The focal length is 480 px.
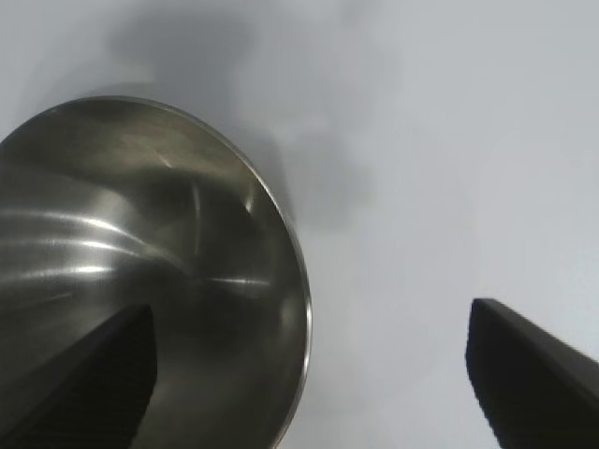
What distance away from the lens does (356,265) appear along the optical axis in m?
0.303

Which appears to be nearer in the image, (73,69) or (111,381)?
(111,381)

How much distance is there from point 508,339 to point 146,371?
0.268 feet

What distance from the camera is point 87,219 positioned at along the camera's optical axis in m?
0.295

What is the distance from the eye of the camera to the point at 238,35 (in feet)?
1.060

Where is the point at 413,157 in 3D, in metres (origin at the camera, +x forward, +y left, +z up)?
(0.301, -0.069, 0.035)

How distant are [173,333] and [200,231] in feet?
0.217

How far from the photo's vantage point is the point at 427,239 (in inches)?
11.69

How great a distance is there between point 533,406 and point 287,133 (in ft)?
0.805

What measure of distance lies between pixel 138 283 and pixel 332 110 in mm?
167

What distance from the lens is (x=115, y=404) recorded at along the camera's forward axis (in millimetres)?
99

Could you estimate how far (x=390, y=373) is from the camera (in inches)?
11.63

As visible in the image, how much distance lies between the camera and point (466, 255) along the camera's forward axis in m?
0.293

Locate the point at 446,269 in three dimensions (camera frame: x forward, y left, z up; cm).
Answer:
(29.4, -8.8, -3.4)

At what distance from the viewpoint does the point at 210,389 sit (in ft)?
0.939

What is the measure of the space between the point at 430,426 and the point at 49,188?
0.262m

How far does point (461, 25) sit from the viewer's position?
0.302 meters

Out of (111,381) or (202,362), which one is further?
(202,362)

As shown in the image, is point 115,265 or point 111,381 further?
point 115,265

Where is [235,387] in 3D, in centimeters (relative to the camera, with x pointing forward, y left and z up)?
(27.9, 3.9, -10.1)

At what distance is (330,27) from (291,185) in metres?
0.106
